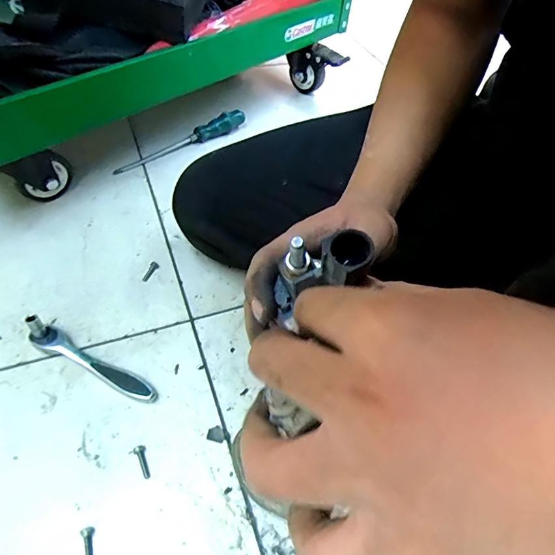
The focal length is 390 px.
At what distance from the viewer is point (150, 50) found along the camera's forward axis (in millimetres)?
503

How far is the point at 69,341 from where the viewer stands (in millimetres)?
407

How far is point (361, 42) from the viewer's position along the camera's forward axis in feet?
3.153

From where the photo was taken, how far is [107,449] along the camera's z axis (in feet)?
1.168

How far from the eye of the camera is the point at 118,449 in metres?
0.356

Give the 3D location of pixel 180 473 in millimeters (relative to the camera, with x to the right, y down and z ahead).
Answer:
(-87, 175, 351)

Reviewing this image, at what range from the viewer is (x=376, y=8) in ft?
3.206

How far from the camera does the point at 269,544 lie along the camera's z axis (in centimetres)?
32.4

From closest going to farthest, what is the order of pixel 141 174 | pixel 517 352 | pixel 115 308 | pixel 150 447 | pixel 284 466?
pixel 517 352 → pixel 284 466 → pixel 150 447 → pixel 115 308 → pixel 141 174

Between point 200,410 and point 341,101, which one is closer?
point 200,410

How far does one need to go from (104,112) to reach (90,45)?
0.407ft

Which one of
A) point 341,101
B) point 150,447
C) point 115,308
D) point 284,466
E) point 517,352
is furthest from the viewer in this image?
point 341,101

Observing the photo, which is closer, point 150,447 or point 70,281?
point 150,447

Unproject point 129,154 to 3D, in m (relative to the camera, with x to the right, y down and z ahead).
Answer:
(-0.240, -0.200, 0.635)

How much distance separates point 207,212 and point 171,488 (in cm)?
26.8

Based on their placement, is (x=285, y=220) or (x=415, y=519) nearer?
(x=415, y=519)

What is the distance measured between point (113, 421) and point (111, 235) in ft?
0.817

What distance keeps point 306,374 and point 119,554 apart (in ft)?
0.979

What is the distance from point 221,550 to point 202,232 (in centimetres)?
29.4

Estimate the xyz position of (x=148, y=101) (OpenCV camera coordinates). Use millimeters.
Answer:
(-172, -234, 522)

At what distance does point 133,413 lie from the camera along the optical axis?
1.241ft

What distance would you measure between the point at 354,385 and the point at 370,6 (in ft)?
3.664

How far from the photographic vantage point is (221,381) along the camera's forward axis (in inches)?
16.15
